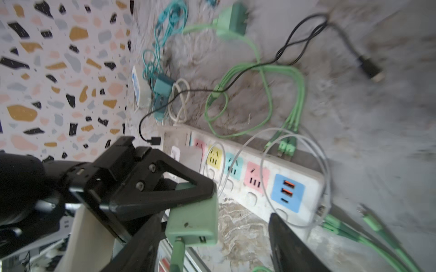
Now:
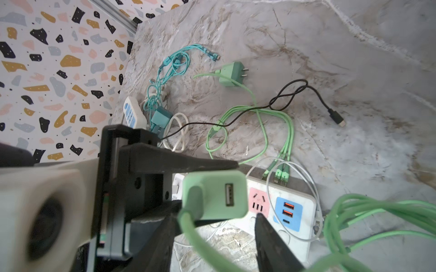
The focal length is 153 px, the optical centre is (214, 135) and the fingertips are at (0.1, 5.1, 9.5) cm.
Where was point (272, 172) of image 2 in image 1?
[274, 145]
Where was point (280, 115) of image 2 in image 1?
[289, 72]
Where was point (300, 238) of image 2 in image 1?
[300, 223]
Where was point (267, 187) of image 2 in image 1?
[265, 163]
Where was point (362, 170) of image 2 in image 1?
[399, 144]
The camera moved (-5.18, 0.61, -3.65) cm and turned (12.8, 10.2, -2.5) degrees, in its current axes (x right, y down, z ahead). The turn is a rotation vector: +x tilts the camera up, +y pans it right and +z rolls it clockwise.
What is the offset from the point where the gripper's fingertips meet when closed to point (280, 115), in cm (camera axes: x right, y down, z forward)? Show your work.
In image 1: (289, 72)
Lens distortion: small
Corrected for the turn = (289, 72) rotated by (-12.8, -10.2, 2.5) degrees = (256, 114)
Disparity in x = 256 − 280 = -24 px
Pixels from centre = 256 − 214 = 42 px
Depth = (focal length × move right − pixels from centre × move ahead) / disparity = (153 × (-5.18) − 42 × (-3.65)) / (-24) = (-792.54 − (-153.3)) / (-24) = -639.24 / (-24) = 26.6 cm
Right of the camera ≈ 11.5 cm
Down from the camera ≈ -3.2 cm
Offset = (right, down, depth) − fingertips = (11.5, -3.2, 26.6) − (0.1, 5.1, 9.5) = (11.4, -8.3, 17.1) cm
Between the fingers? no
